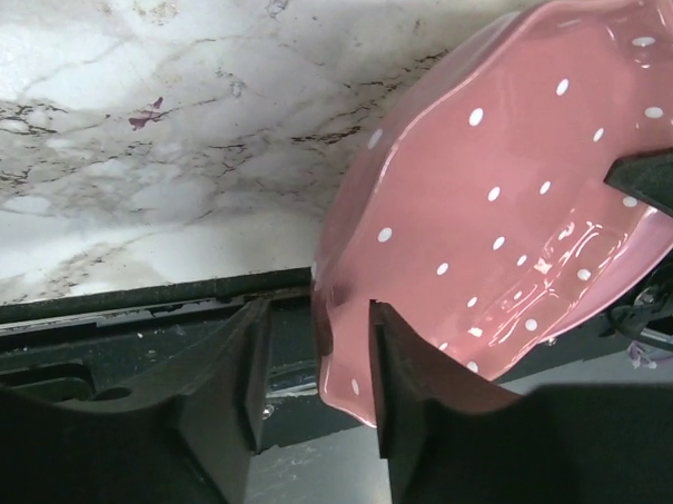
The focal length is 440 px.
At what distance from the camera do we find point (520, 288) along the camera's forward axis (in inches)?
9.68

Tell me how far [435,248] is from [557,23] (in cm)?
9.2

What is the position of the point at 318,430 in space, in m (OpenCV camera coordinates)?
(-0.012, 0.124, 0.303)

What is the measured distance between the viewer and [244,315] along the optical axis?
0.124m

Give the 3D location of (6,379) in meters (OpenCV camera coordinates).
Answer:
(-0.141, 0.055, 0.184)

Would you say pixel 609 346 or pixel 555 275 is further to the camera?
pixel 609 346

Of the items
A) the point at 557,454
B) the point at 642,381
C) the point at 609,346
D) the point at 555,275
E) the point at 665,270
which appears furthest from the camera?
the point at 642,381

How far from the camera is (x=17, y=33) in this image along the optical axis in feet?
0.421

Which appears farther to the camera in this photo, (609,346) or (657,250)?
(609,346)

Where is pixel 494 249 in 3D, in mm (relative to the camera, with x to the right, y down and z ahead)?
(78, -1, 216)

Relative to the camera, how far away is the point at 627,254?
25.7cm

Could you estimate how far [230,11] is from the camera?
14.6 cm

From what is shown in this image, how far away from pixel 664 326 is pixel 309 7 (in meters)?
0.464

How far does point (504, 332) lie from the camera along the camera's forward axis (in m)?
0.256

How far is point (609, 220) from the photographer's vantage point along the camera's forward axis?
9.34 inches

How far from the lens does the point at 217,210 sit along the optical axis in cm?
18.5

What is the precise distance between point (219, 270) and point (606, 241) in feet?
0.695

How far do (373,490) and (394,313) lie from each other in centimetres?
33.3

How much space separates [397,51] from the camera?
17.5 centimetres

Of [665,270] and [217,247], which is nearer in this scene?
[217,247]

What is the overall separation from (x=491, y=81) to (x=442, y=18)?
4.5cm

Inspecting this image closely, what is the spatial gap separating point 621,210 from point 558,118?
0.085 meters

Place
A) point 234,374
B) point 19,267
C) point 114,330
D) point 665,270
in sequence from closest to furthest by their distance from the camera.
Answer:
1. point 234,374
2. point 19,267
3. point 114,330
4. point 665,270
